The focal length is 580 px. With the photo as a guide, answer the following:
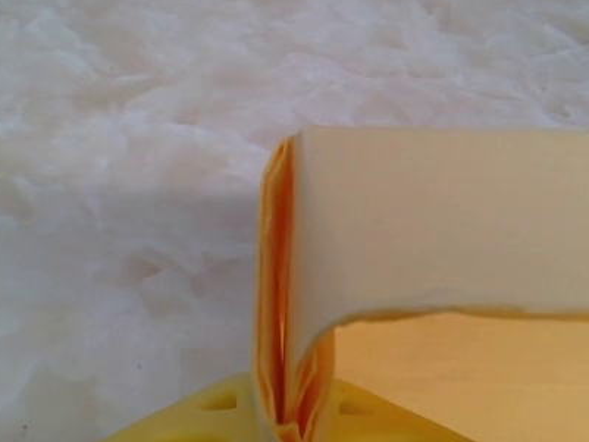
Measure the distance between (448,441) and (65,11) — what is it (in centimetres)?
29.9

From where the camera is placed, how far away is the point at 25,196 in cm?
22.4

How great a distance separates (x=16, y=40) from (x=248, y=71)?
0.378ft

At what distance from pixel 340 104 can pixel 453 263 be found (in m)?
0.227

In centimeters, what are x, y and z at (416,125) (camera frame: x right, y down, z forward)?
(5.9, -4.7, 28.2)

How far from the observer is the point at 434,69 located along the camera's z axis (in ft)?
1.020

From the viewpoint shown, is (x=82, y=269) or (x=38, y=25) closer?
(x=82, y=269)

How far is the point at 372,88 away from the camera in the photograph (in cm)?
29.4

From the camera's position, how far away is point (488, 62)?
322mm

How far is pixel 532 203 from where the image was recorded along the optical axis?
7.1 cm

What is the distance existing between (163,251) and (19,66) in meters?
0.126

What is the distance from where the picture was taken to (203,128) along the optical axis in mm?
260

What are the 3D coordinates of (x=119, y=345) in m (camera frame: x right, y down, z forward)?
(-0.059, 0.042, 0.194)

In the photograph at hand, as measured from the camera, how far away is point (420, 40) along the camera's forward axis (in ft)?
1.069

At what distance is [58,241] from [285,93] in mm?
129

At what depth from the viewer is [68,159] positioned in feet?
0.781

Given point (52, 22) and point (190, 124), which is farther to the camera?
point (52, 22)

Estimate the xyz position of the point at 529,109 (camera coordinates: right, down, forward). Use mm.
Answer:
(123, -59, 302)

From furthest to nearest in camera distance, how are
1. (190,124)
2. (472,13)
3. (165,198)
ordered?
(472,13) > (190,124) > (165,198)

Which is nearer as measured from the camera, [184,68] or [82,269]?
[82,269]

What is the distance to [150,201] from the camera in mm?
231

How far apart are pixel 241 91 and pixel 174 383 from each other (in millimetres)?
147

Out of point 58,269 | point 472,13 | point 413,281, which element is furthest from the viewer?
point 472,13
